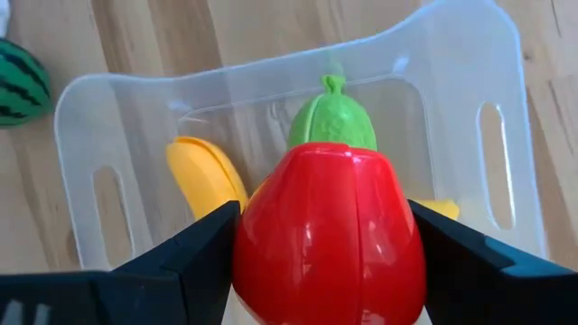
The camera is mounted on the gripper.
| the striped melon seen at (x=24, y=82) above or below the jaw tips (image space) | above |
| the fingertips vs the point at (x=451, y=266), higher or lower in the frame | higher |
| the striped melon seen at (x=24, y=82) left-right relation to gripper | left |
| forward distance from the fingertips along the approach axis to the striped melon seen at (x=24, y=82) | 10.4 cm |
